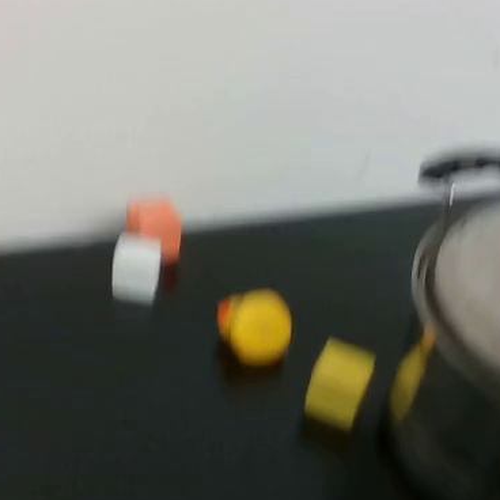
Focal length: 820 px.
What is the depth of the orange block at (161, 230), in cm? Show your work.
True size ≈ 4.4 cm
Endpoints: (128, 230), (181, 230)
Apparent size = 181 - 128 = 53 px
Distance from the camera = focal length · true size / apparent size = 820 · 4.4 / 53 = 68.1 cm
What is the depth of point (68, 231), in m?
0.698
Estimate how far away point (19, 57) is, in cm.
59.2
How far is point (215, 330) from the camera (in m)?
0.629
